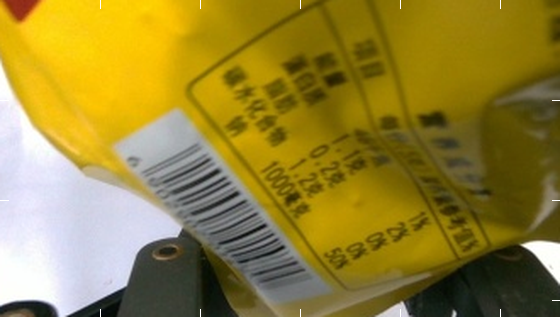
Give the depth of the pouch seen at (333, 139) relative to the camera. 4.9 cm.
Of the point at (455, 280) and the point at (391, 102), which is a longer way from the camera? The point at (455, 280).
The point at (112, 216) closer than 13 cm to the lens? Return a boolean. False
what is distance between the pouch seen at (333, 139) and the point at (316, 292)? 2.9 cm.
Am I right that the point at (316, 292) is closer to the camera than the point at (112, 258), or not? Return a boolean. True
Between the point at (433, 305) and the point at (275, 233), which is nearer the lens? The point at (275, 233).
